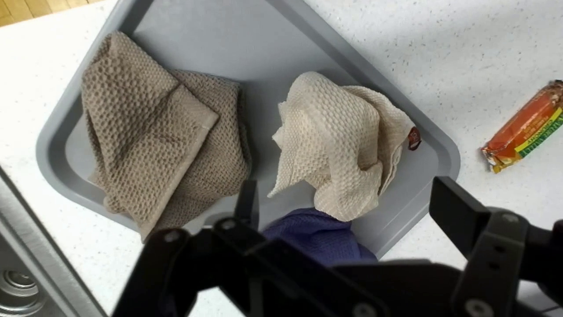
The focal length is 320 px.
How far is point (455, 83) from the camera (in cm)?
36.8
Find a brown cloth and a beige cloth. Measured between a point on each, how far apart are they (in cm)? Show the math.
Brown cloth: pixel (162, 145), depth ≈ 29.2 cm
Beige cloth: pixel (338, 145), depth ≈ 27.6 cm
Offset across the image ≈ 15.7 cm
Depth offset = 29.2 - 27.6 = 1.6 cm
Total distance = √(offset across the image² + depth offset²) = √(15.7² + 1.6²) = 15.8 cm
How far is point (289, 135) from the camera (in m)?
0.318
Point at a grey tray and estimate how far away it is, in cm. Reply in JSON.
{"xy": [237, 40], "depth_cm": 31.5}
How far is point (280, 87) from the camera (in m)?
0.339
